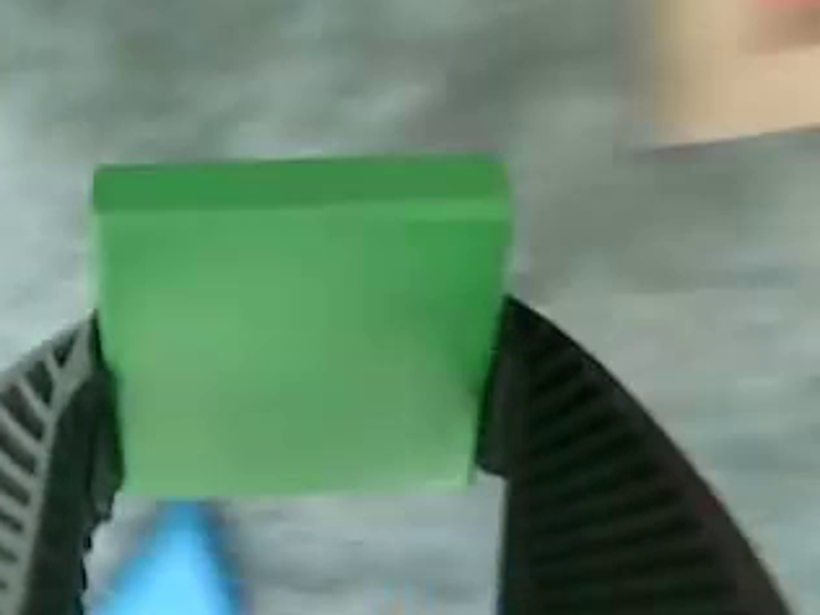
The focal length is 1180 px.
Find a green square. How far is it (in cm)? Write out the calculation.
Location: (299, 310)
Endpoints: (101, 334), (495, 321)
Apparent span = √((495 - 101)² + (334 - 321)²) = 394 px
Real span ≈ 3.7 cm
Distance from the camera = focal length × real span / apparent span = 1180 × 3.7 / 394 = 11.1 cm
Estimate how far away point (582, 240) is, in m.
0.146
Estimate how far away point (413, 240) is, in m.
0.106
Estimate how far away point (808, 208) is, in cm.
14.6
